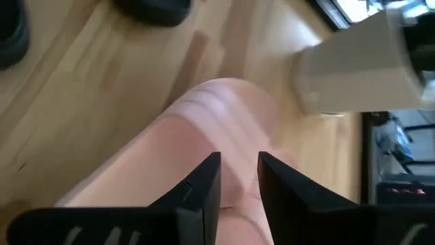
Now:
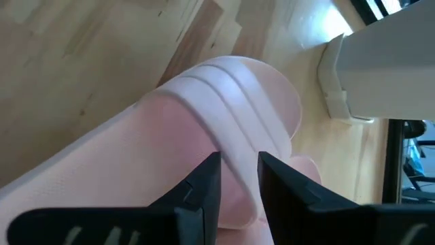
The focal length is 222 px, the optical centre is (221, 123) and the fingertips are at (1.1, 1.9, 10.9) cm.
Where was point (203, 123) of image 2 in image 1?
[202, 134]
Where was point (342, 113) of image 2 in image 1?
[316, 111]
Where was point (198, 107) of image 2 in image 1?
[197, 123]
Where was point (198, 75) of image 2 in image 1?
[194, 100]
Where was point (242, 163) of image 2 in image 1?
[235, 163]
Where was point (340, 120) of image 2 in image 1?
[315, 116]
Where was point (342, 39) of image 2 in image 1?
[311, 50]
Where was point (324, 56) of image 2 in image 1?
[296, 64]
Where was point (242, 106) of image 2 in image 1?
[229, 118]
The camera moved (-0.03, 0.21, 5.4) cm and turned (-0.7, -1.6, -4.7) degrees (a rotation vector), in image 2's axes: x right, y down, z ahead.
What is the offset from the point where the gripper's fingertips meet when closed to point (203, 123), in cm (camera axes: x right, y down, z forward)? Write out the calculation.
Match in image 1: (202, 134)
Lens distortion: small
Without the rotation = (202, 134) rotated by (0.7, 1.6, 4.7) degrees = (208, 130)
Shift in y = 130 - 123 = 7 px, too small to triangulate
Estimated depth ~ 11.9 cm
Right of the camera = (x - centre x) * depth / focal length = (203 - 221) * 11.9 / 222 = -1.0 cm
Down from the camera = (y - centre y) * depth / focal length = (123 - 123) * 11.9 / 222 = 0.0 cm
Offset = (right, down, depth) - fingertips = (-1.0, 0.0, 11.9) - (1.1, 1.9, 10.9) = (-2.1, -1.9, 1.0) cm
Would the fingertips close on that exact spot? no
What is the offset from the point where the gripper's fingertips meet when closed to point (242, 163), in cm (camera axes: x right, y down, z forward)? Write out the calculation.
Match in image 1: (235, 163)
Lens distortion: small, but the parallax is too slight for a reliable depth
Estimated depth ~ 12.6 cm
Right of the camera = (x - centre x) * depth / focal length = (242 - 221) * 12.6 / 222 = 1.2 cm
Down from the camera = (y - centre y) * depth / focal length = (163 - 123) * 12.6 / 222 = 2.3 cm
Offset = (right, down, depth) - fingertips = (1.2, 2.3, 12.6) - (1.1, 1.9, 10.9) = (0.1, 0.4, 1.7) cm
Would the fingertips close on that exact spot? maybe
